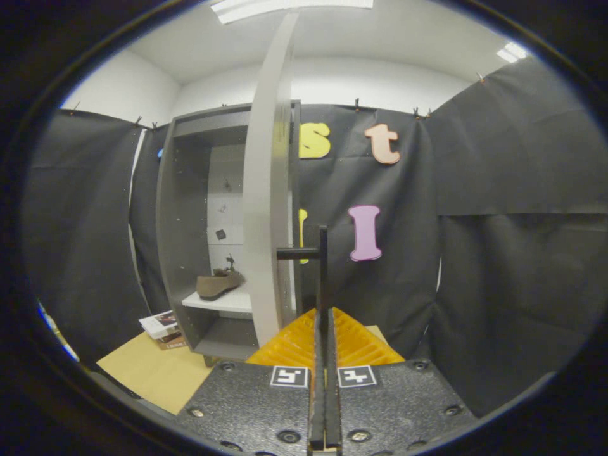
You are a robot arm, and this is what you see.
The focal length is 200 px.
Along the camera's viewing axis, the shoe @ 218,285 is 0.575 metres out.
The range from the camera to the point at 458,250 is 0.773 metres.
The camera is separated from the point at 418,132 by 0.939 metres.
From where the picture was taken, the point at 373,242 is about 0.964 metres away.
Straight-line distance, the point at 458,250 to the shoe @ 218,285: 1.034 metres.
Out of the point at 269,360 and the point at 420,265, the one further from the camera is the point at 420,265.
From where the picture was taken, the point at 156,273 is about 0.941 metres away.
